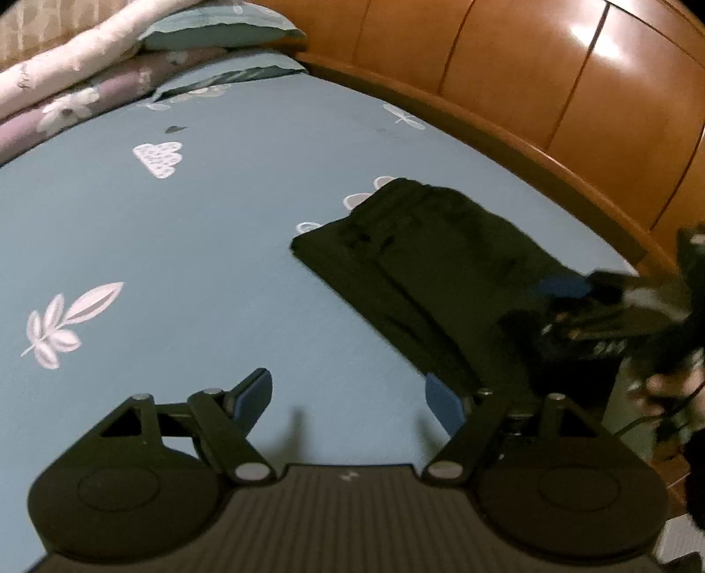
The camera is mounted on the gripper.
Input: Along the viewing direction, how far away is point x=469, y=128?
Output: Somewhere near 574 millimetres.
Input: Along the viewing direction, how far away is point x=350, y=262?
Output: Somewhere near 286 millimetres.
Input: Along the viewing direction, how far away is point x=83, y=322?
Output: Somewhere near 213 millimetres.
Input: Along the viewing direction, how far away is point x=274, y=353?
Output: Somewhere near 238 millimetres.
